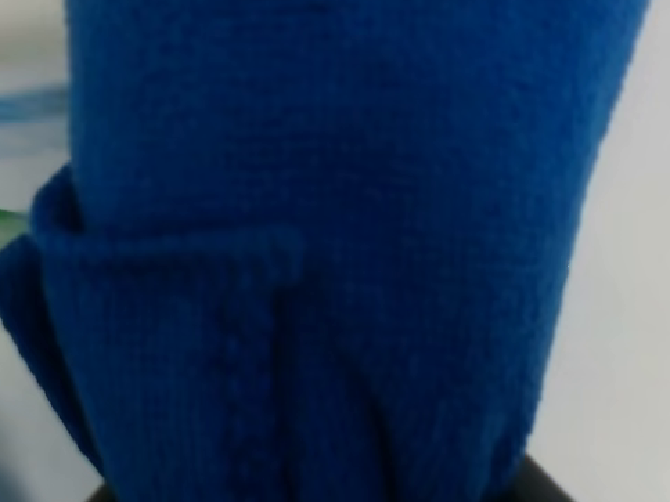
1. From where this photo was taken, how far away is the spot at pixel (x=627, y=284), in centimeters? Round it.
About 25 centimeters
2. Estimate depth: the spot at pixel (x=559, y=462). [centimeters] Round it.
About 24 centimeters
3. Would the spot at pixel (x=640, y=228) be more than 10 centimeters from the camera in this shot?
Yes
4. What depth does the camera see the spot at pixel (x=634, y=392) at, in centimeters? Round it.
About 24 centimeters
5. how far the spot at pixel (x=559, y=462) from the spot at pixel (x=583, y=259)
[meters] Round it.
About 0.06 meters
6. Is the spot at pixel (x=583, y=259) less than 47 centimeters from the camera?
Yes
